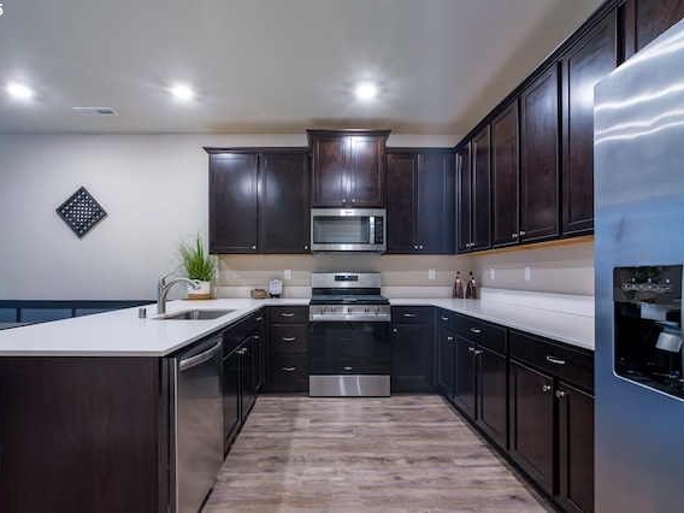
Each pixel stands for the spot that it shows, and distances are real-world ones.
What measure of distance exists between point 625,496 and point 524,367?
0.95 m

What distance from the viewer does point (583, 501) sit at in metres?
1.46

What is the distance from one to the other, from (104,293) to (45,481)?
3.03 m

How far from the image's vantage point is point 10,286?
374cm

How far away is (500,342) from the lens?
214 centimetres

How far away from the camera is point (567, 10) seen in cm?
205

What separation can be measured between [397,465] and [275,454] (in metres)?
0.79

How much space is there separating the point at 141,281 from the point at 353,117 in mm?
2944

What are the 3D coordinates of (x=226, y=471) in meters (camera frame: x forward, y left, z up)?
(2.03, 0.70, -1.30)

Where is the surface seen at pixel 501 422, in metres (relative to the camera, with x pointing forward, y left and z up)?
(2.12, -0.97, -1.02)

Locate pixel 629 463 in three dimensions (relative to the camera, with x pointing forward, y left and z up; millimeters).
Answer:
(954, -782, -564)

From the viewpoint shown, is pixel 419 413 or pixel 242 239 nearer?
pixel 419 413

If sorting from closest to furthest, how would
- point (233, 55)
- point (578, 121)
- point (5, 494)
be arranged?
point (5, 494) < point (578, 121) < point (233, 55)

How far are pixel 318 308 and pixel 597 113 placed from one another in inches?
102

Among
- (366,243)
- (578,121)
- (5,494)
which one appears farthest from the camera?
(366,243)

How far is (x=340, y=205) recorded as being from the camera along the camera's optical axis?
3.46 meters

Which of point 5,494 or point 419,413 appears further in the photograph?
point 419,413

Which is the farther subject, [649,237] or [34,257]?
[34,257]

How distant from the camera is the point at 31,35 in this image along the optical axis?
85.8 inches

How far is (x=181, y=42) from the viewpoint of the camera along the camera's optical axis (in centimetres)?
227

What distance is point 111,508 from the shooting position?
4.15 ft

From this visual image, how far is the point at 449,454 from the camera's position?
2.27 meters

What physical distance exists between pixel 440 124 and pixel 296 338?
2699mm
